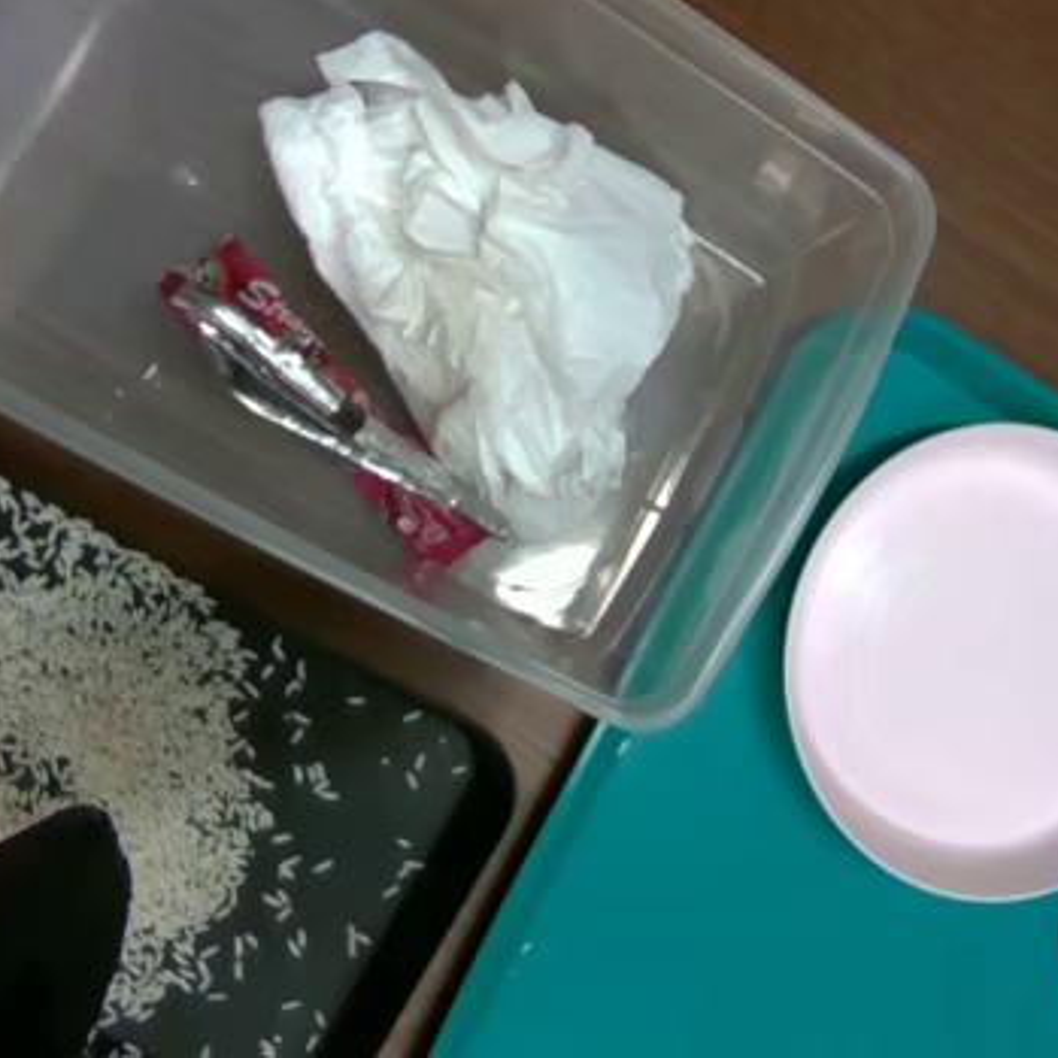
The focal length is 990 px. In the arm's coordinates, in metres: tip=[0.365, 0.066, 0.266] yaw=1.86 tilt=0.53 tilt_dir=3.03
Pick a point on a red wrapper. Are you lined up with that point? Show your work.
Red wrapper: pixel (438, 532)
Where the gripper would land: (454, 656)
Gap right in the image ≈ 0.000 m
Gap up in the image ≈ 0.034 m
Image right, in the arm's axes = (cos(yaw), sin(yaw)) = (cos(1.86), sin(1.86)) = (-0.285, 0.958)
Image up, in the arm's axes = (-sin(yaw), cos(yaw)) = (-0.958, -0.285)
Move = gap right × image right + gap up × image up = 0.000 × (-0.285, 0.958) + 0.034 × (-0.958, -0.285) = (-0.033, -0.010) m
Goal = tip + move = (0.365, 0.066) + (-0.033, -0.010) = (0.332, 0.056) m
Length of the move = √((-0.033)² + (-0.010)²) = 0.034 m
Lined up (within 0.02 m)? 0.034 ≥ 0.02, so no
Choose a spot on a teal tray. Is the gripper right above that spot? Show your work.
Teal tray: pixel (701, 935)
Where the gripper would land: (454, 656)
Gap right in the image ≈ 0.103 m
Gap up in the image ≈ -0.121 m
Image right, in the arm's axes = (cos(yaw), sin(yaw)) = (cos(1.86), sin(1.86)) = (-0.285, 0.958)
Image up, in the arm's axes = (-sin(yaw), cos(yaw)) = (-0.958, -0.285)
Move = gap right × image right + gap up × image up = 0.103 × (-0.285, 0.958) + (-0.121) × (-0.958, -0.285) = (0.087, 0.133) m
Goal = tip + move = (0.365, 0.066) + (0.087, 0.133) = (0.452, 0.199) m
Length of the move = √(0.087² + 0.133²) = 0.159 m
Lined up (within 0.02 m)? 0.159 ≥ 0.02, so no
